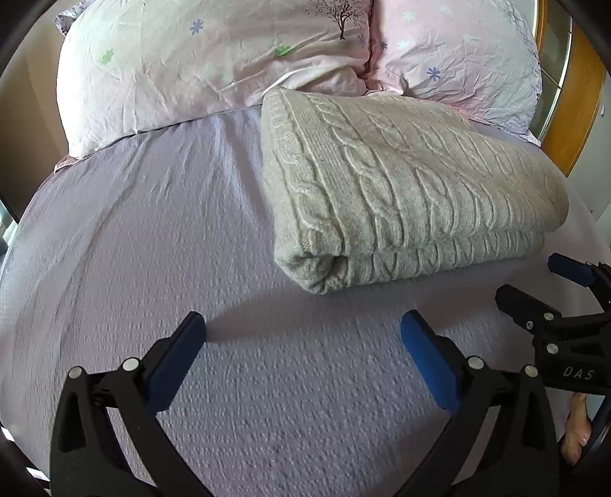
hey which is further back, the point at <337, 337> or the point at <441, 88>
The point at <441, 88> is the more distant one.
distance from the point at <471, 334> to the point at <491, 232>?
It comes to 66 mm.
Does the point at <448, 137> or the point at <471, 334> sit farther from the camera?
The point at <448, 137> lies farther out.
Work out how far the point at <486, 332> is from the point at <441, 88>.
About 382 mm.
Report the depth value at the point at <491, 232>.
118 mm, roughly.
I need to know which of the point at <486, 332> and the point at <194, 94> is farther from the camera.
The point at <194, 94> is farther.
